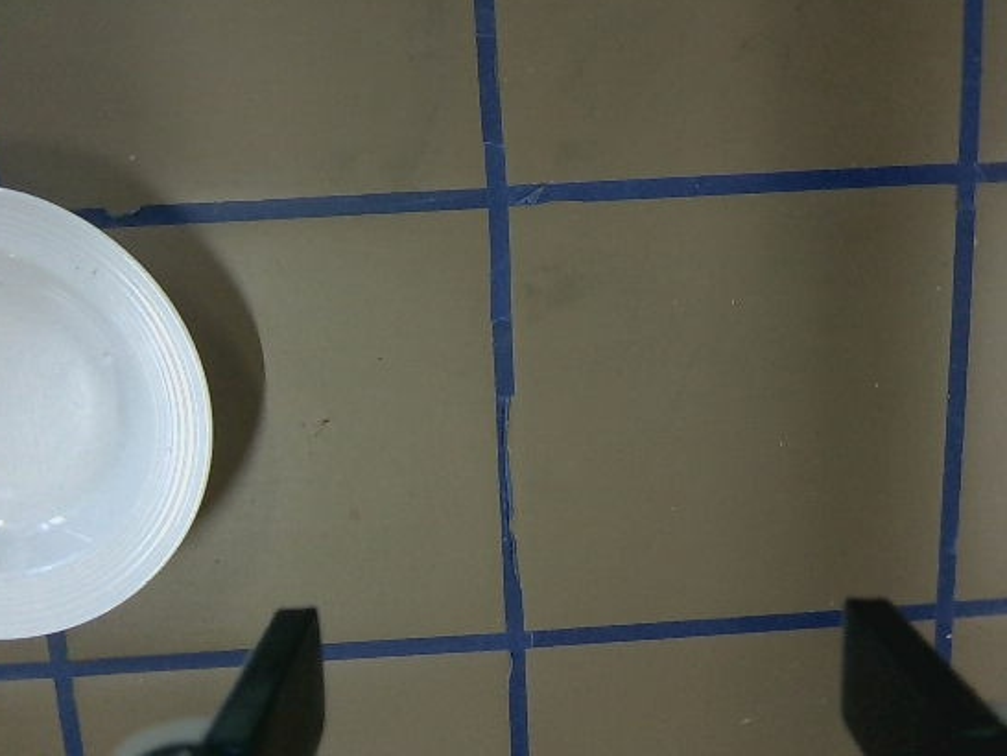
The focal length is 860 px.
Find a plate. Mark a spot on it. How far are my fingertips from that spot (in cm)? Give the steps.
Where the fingertips would meet: pixel (575, 622), depth ≈ 16.0 cm
Plate: pixel (69, 428), depth ≈ 43.0 cm
Ahead = object depth - fingertip depth = 43.0 - 16.0 = 27.0 cm
Right of the fingertips ≈ -23.5 cm
Down from the fingertips ≈ 0.0 cm
Distance = √(ahead² + right² + down²) = √(27.0² + (-23.5)² + 0.0²) = 35.8 cm
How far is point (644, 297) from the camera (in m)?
0.436
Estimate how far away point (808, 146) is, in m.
0.425
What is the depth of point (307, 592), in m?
0.458
